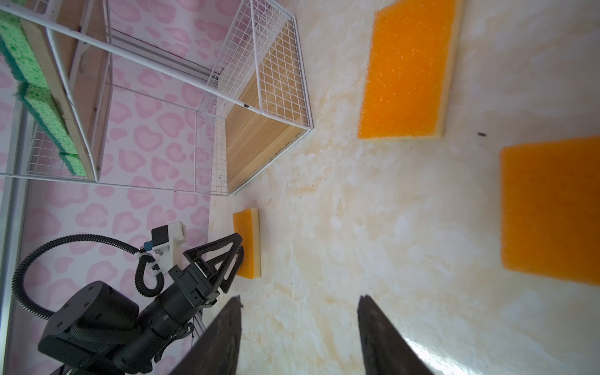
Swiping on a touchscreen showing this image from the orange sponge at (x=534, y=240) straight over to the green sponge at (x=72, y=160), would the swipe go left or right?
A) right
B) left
B) left
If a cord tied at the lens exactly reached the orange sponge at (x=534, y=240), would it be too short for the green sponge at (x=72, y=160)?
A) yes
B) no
A) yes
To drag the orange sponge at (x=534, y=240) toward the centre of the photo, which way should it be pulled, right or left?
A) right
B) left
B) left
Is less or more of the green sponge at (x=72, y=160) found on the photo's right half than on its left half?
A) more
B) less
B) less
